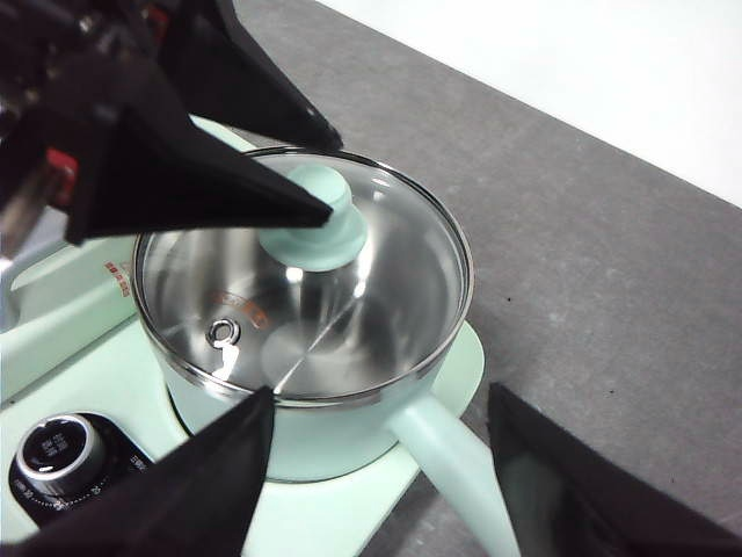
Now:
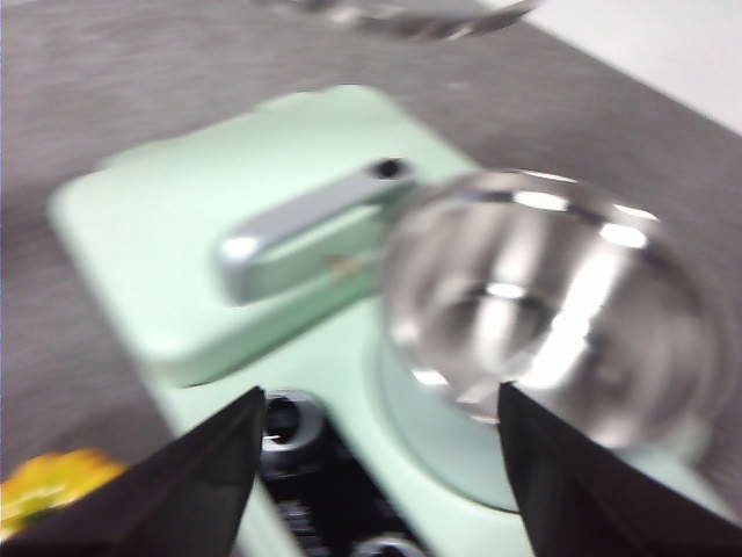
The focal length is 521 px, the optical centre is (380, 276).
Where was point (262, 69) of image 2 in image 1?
hidden
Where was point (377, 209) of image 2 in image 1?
hidden
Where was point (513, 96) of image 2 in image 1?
[319, 90]
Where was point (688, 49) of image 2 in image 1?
[471, 36]
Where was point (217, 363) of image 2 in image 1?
out of view
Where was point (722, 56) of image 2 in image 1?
[500, 40]
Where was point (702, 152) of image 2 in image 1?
[492, 129]
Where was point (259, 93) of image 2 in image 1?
hidden
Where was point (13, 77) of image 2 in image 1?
out of view
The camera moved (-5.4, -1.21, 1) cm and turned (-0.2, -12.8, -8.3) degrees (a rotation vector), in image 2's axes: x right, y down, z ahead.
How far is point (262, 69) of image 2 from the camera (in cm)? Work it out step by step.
In image 1: hidden, so can't triangulate
Depth by eye ≈ 61.1 cm
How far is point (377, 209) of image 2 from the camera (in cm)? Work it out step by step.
In image 1: hidden, so can't triangulate
Depth by eye ≈ 31.7 cm
